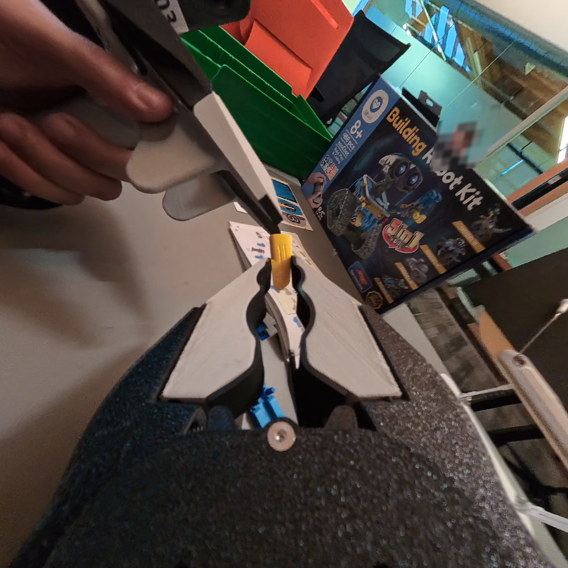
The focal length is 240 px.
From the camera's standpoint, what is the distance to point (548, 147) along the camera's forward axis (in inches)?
132.04

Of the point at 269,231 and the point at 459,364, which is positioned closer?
the point at 269,231

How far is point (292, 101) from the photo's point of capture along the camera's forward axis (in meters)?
0.587

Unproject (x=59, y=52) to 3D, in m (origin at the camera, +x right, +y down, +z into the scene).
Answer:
(-0.098, -0.101, 0.104)

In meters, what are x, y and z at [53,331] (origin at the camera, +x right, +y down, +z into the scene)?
(-0.139, 0.029, 0.144)

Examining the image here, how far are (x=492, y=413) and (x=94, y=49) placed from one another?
3132 millimetres

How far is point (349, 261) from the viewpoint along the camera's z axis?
1.432ft

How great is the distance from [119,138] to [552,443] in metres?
0.456

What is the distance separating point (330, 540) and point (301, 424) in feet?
0.608

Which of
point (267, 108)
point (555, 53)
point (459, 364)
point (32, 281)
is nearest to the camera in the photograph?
point (32, 281)

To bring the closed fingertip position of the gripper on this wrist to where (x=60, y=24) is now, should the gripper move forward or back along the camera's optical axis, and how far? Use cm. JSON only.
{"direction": "back", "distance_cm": 4.9}

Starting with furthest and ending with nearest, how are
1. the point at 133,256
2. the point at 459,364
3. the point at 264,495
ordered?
the point at 459,364 → the point at 133,256 → the point at 264,495

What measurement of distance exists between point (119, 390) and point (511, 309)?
1.311 feet

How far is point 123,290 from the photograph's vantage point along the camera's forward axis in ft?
0.599

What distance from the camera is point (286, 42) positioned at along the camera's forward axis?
499 millimetres

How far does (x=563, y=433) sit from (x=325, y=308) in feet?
1.039

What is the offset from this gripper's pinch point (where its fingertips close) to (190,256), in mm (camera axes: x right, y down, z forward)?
(-93, -12, 86)

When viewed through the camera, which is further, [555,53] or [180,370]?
[555,53]

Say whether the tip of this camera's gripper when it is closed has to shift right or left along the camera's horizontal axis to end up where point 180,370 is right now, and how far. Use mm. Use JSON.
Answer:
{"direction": "left", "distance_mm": 30}

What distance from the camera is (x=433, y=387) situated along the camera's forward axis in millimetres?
65

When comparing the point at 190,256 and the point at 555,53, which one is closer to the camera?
the point at 190,256

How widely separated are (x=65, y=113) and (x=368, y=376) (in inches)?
7.76

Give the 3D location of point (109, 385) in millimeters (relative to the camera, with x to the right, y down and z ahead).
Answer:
(-107, 62, 146)

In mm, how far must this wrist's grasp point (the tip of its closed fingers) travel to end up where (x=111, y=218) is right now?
166

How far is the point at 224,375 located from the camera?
68 mm

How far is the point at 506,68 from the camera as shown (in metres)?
3.189

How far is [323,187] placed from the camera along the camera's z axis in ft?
1.563
